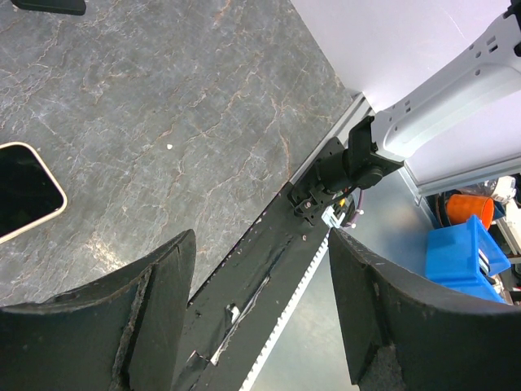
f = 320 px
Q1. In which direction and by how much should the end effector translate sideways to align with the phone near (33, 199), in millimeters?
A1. 205 mm to the left

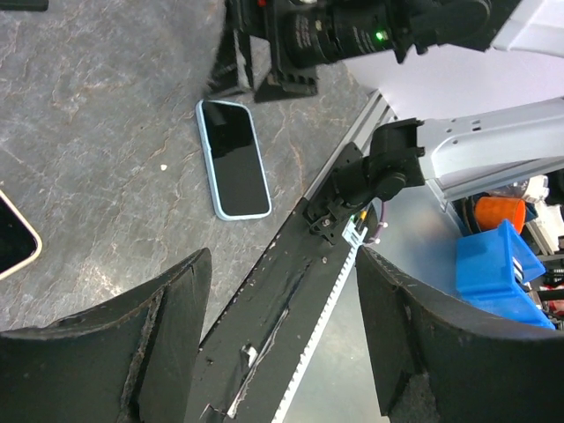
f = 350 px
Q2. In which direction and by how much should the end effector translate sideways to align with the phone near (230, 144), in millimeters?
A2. 67 mm to the left

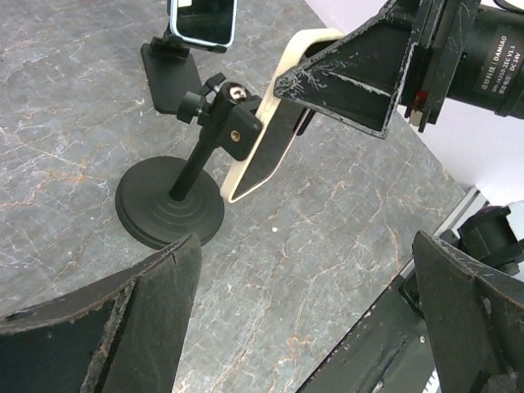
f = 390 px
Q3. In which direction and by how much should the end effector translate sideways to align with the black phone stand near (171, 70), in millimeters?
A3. 184 mm to the left

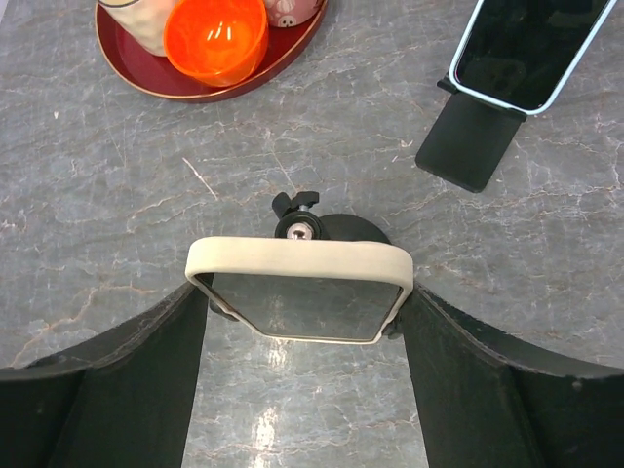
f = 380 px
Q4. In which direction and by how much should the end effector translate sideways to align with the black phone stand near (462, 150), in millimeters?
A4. 147 mm to the right

